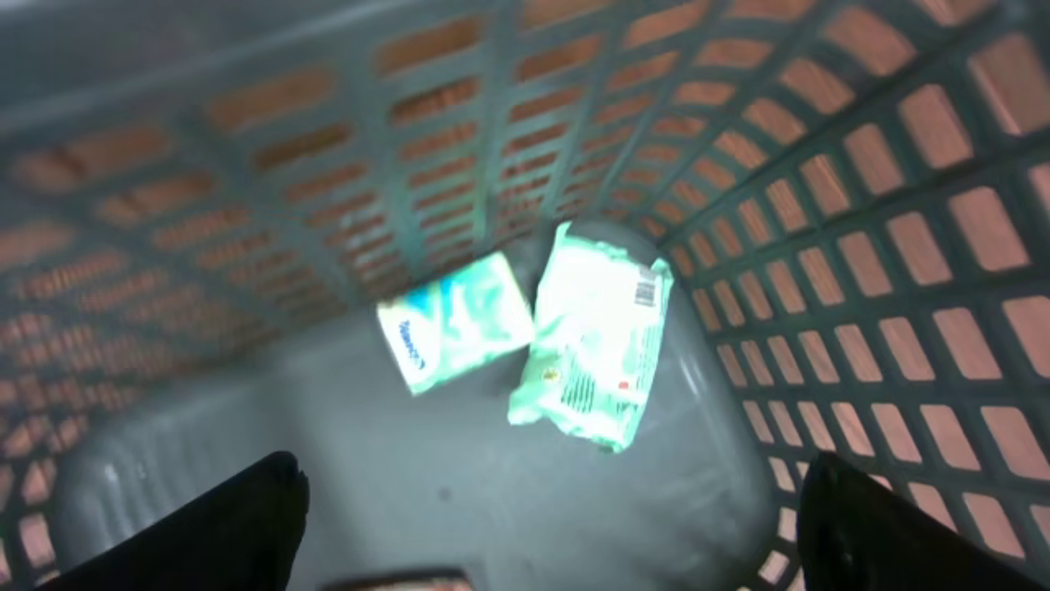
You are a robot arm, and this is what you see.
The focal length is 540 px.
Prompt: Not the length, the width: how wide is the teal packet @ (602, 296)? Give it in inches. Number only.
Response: 2.9

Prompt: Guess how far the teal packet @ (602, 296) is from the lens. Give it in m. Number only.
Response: 0.305

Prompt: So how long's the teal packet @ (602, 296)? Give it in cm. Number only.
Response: 11.3

